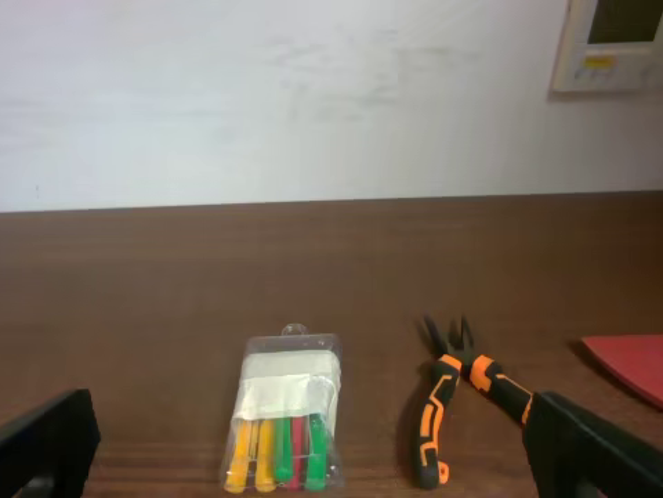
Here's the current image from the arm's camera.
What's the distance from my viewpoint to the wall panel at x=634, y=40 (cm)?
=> Approximately 55.8 centimeters.
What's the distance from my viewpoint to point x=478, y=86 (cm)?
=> Approximately 57.5 centimeters.
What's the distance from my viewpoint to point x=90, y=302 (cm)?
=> Approximately 41.4 centimeters.
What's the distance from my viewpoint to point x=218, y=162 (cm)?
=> Approximately 59.4 centimeters.
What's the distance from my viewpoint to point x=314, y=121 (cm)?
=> Approximately 57.8 centimeters.
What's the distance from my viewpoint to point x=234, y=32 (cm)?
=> Approximately 51.7 centimeters.
